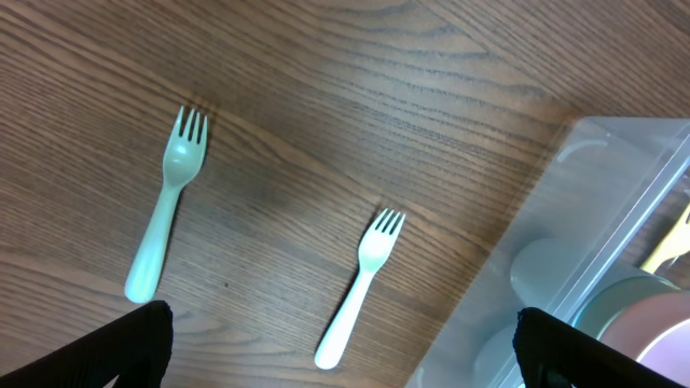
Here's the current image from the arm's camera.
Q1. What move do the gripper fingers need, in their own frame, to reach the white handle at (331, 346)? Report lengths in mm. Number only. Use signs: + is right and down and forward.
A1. -12, 175, 140

